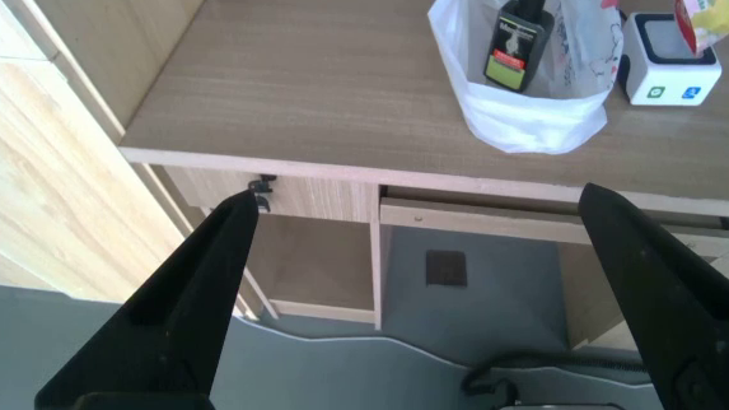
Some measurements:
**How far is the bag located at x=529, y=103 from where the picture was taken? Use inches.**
16.0 inches

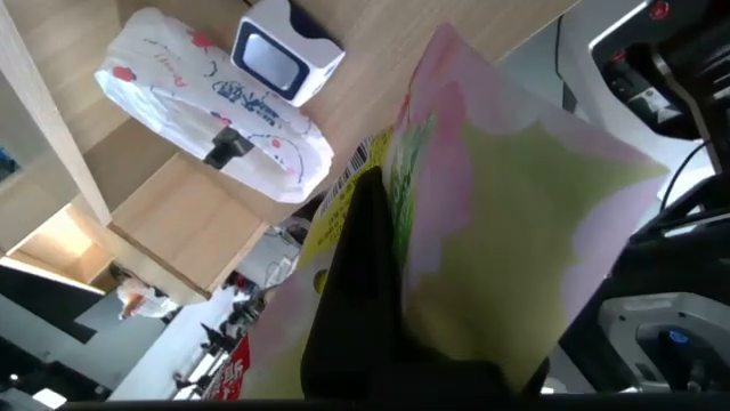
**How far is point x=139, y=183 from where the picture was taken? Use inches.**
36.2 inches

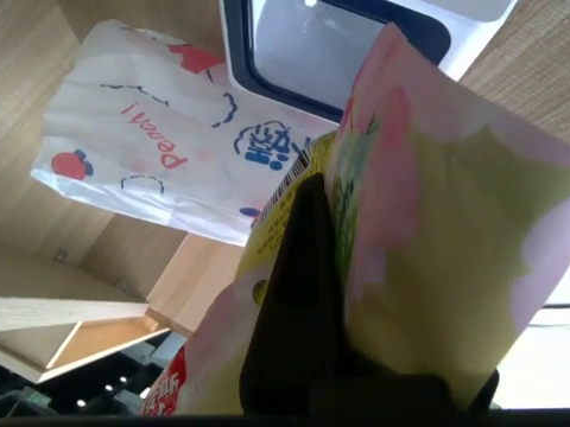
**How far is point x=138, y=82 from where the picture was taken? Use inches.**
11.8 inches

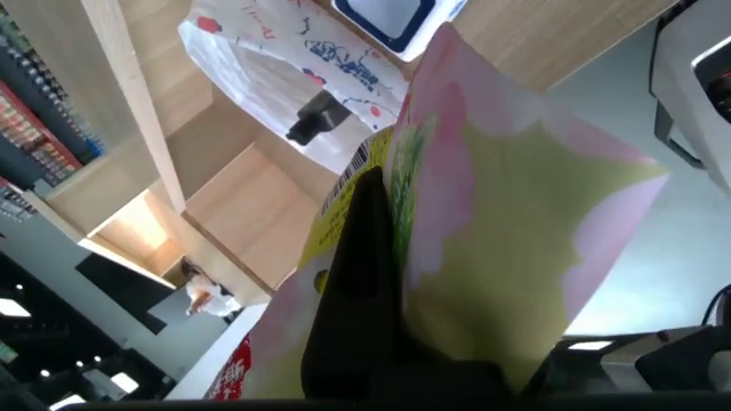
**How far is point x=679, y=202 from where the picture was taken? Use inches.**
48.5 inches

